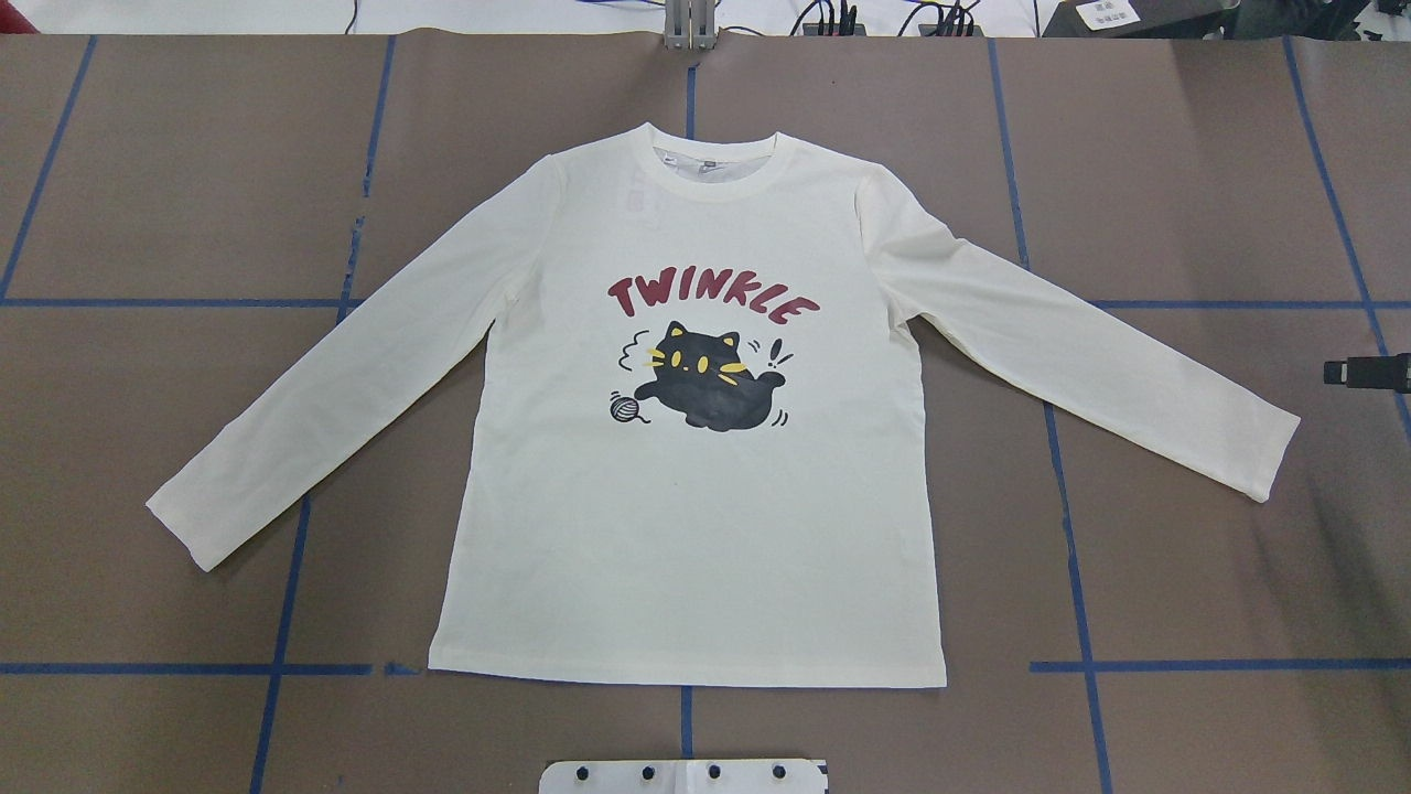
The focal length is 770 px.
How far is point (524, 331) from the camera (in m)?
0.89
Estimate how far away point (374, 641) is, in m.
0.76
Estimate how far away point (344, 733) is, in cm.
73.3
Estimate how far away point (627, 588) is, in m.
0.78
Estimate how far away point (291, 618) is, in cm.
76.8
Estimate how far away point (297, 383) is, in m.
0.85
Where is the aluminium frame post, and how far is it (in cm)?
(689, 24), 98.9 cm
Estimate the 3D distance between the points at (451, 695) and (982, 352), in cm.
66.6
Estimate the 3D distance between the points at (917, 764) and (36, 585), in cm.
88.2
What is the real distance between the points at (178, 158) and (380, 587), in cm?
62.2
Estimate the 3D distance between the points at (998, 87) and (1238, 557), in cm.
63.8
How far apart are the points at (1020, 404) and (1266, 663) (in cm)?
34.2
